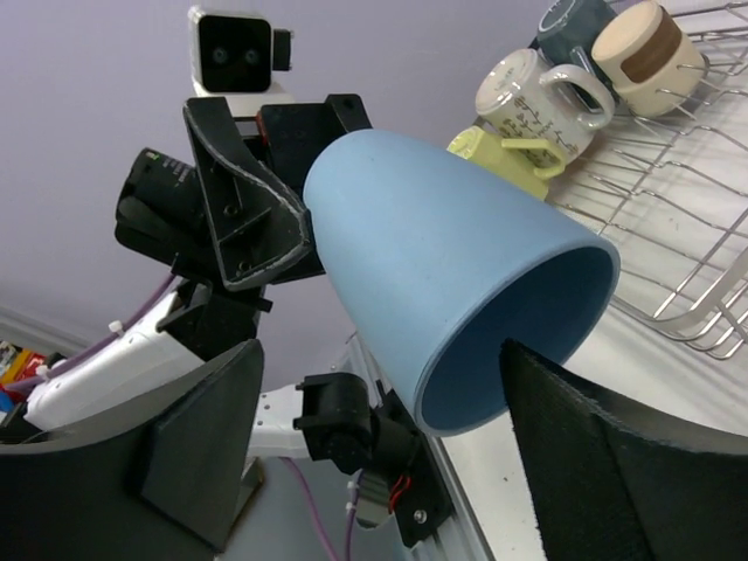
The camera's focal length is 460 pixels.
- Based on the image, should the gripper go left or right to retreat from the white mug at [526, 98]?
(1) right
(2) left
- (2)
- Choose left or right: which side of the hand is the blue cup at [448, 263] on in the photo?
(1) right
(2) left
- (1)
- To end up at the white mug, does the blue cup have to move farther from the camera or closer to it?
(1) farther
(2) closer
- (1)
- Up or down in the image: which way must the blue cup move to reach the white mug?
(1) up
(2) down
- (1)
